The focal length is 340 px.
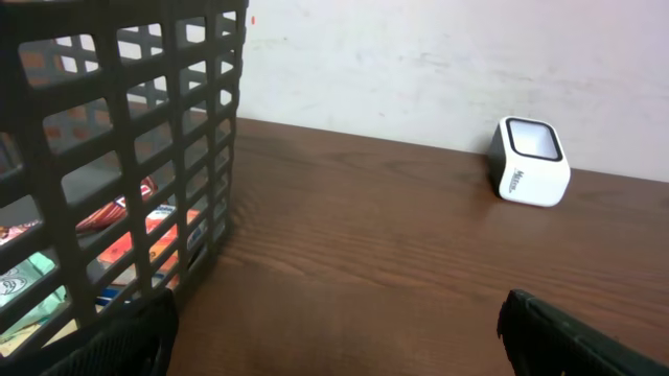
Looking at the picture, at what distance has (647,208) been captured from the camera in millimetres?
509

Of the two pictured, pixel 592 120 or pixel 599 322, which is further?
pixel 592 120

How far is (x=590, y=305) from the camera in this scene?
1.083 ft

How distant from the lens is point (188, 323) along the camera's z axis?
26.5 cm

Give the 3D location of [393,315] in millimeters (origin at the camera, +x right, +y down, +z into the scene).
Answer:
(49, 110, 294)

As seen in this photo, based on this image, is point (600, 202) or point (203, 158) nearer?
point (203, 158)

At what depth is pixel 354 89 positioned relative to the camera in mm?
575

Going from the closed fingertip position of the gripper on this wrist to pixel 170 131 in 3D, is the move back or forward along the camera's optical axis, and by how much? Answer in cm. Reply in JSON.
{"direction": "forward", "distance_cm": 8.6}

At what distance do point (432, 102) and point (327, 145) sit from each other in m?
0.191

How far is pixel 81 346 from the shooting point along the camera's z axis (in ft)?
0.210

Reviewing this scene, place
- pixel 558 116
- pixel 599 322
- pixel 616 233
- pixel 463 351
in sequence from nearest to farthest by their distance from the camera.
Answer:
pixel 463 351 < pixel 599 322 < pixel 616 233 < pixel 558 116

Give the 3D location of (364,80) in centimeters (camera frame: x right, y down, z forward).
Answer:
(4.6, -18.0, 56.6)

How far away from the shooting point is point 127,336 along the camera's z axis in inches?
2.96

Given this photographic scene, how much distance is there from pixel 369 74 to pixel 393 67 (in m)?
0.040

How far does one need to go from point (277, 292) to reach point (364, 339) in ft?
0.280

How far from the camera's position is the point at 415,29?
518mm

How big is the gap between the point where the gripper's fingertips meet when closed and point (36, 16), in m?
0.118

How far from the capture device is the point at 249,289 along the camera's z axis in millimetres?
300

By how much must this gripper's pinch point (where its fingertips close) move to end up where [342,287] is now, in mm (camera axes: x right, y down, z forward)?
(6, 58, 219)

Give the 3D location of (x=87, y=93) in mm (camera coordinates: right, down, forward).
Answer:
(-89, -34, 120)

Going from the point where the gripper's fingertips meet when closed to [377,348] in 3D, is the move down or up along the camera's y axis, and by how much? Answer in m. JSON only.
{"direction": "down", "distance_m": 0.092}

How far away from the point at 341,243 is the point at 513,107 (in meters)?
0.400

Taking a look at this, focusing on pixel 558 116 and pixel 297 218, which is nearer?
pixel 297 218

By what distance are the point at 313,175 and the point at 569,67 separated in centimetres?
43.1

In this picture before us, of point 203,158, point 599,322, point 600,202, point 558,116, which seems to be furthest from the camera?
point 558,116

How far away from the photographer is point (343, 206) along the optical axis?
1.387 ft

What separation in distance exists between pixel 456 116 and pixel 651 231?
1.027ft
